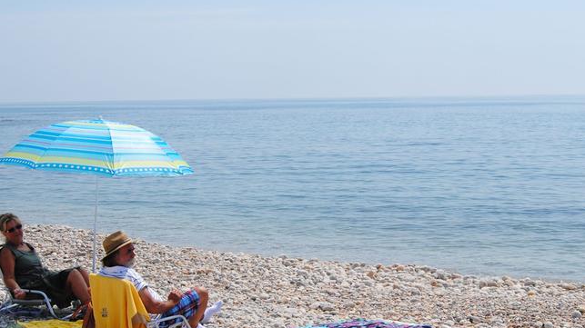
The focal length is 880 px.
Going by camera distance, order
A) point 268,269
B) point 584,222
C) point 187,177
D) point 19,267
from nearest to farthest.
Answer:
point 19,267 → point 268,269 → point 584,222 → point 187,177

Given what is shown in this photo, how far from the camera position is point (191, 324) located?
8623 millimetres

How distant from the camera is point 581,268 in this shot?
1549 cm

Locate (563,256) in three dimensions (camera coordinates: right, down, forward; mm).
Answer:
(5304, 1809, 16701)

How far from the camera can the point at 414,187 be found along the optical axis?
95.1ft

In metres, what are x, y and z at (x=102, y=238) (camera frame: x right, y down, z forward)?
(-3.63, 1.44, 17.14)

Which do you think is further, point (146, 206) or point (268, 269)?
point (146, 206)

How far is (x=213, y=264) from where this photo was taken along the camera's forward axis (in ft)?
44.2

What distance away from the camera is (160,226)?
21634mm

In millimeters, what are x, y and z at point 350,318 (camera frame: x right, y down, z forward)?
(663, 1766, 9901)

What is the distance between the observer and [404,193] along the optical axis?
27.4 metres

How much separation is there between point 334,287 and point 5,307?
179 inches

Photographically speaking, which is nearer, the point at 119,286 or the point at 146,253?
the point at 119,286

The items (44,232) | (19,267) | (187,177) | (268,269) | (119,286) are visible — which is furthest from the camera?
(187,177)

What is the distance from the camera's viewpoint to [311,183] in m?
30.7

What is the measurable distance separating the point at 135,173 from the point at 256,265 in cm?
516

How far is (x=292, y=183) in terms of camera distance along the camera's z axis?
30.8 m

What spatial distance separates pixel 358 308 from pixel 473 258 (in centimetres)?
655

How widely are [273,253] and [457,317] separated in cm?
779

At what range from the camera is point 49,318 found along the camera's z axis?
957 cm

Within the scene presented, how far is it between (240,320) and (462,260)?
7.99 m

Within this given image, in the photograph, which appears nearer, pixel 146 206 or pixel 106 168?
pixel 106 168

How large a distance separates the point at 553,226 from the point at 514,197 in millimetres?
5745
